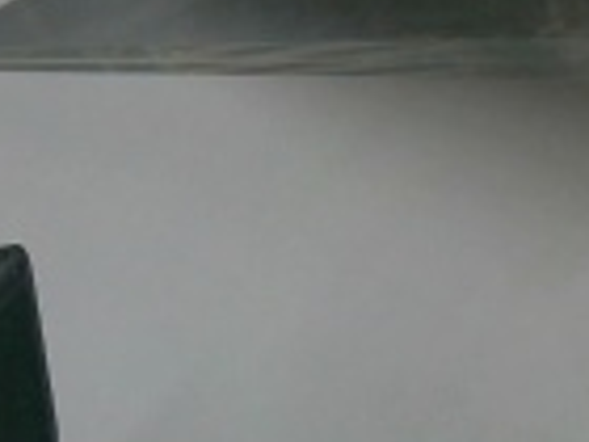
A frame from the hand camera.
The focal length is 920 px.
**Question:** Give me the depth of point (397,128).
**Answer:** 22.9 cm

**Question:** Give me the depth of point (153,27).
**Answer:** 27.4 cm

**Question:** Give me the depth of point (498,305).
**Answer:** 18.0 cm

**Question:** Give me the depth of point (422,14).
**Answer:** 26.4 cm

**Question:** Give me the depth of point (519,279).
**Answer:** 18.5 cm

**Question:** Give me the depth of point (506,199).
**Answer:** 20.4 cm

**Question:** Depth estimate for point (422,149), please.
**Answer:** 22.1 cm

